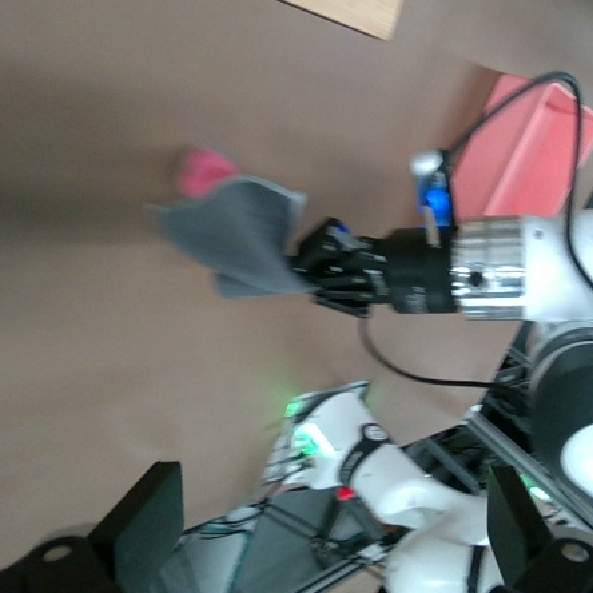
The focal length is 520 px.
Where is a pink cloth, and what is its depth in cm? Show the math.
Position in the image: (203, 168)
Endpoints: (176, 185), (223, 156)
Apparent span = √((223 − 176)² + (185 − 156)²) = 55 px
Physical span ≈ 6.3 cm
Distance = focal length × physical span / apparent span = 520 × 6.3 / 55 = 59.6 cm
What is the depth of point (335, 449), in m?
0.948
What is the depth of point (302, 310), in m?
0.847
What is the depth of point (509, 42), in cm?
84.8
